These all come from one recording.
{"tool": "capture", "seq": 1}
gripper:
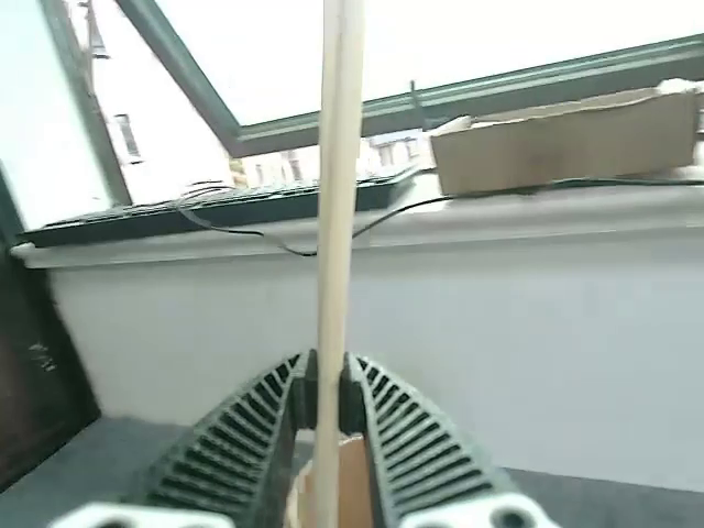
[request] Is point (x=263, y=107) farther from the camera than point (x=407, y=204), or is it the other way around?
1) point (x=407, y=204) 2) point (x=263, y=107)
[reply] 2) point (x=263, y=107)
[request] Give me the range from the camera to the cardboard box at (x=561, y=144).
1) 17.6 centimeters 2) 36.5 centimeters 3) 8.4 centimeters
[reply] 2) 36.5 centimeters
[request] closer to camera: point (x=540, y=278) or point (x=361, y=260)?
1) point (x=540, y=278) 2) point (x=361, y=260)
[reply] 1) point (x=540, y=278)
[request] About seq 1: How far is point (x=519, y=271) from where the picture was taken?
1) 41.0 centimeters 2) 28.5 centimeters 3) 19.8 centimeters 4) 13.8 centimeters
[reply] 1) 41.0 centimeters
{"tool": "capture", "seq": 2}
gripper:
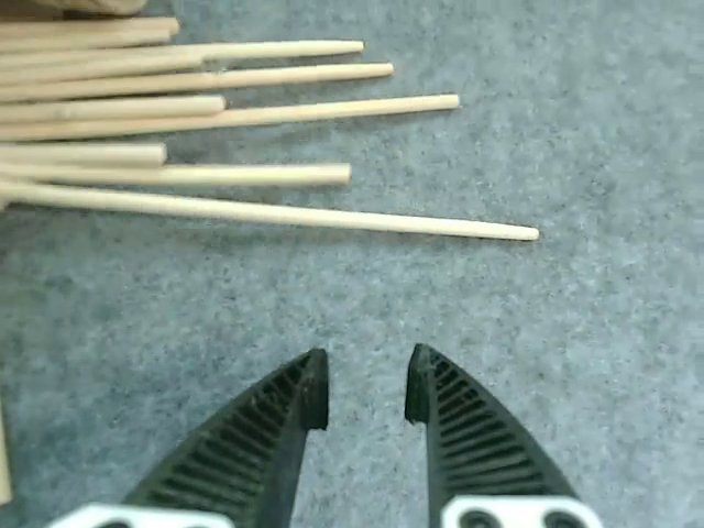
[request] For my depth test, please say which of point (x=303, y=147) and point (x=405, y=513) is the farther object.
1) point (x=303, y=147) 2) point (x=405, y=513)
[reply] 1) point (x=303, y=147)
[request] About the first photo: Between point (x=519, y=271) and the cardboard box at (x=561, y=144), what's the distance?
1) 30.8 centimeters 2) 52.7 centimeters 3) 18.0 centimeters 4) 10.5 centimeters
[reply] 4) 10.5 centimeters
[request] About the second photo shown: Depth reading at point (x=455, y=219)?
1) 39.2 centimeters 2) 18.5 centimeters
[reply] 2) 18.5 centimeters
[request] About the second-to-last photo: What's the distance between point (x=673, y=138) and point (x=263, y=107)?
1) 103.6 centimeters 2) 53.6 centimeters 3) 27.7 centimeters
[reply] 2) 53.6 centimeters
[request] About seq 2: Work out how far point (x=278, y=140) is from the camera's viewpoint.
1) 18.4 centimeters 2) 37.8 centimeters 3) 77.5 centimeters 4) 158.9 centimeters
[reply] 1) 18.4 centimeters
